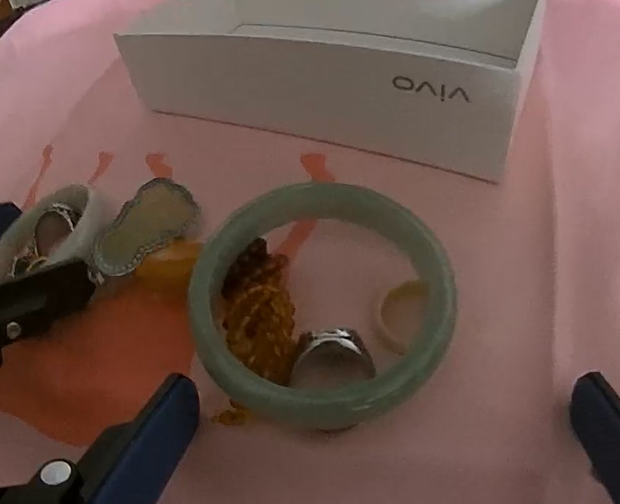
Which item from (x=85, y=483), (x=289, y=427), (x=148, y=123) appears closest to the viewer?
(x=85, y=483)

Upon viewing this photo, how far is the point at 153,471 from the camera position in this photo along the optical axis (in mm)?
86

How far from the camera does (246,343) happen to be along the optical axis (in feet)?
0.386

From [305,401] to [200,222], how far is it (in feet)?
0.293

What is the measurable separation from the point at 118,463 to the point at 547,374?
10.7 centimetres

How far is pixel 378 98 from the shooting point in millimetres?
142

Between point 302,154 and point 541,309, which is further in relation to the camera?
point 302,154

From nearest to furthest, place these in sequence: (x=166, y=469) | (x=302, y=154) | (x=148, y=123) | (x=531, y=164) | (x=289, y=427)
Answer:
1. (x=166, y=469)
2. (x=289, y=427)
3. (x=531, y=164)
4. (x=302, y=154)
5. (x=148, y=123)

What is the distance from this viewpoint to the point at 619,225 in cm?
12.8

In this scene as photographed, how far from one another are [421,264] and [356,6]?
0.154 m

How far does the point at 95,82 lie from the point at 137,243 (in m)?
0.173

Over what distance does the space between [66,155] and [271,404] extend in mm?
188

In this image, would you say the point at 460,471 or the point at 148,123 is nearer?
the point at 460,471

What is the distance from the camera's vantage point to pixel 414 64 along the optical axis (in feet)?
0.410

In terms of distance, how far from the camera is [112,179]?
7.52 inches

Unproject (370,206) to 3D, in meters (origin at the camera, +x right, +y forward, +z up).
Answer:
(0.017, 0.129, 0.013)

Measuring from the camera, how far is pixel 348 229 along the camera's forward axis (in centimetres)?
14.9

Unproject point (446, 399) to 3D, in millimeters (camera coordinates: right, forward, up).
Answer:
(35, 110, -39)

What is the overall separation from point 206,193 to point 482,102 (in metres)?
0.106

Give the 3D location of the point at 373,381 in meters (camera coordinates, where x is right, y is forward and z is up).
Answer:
(0.014, 0.099, -0.030)

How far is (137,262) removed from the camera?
0.142 meters

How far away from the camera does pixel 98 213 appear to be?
0.514 ft

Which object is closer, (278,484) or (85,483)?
(85,483)
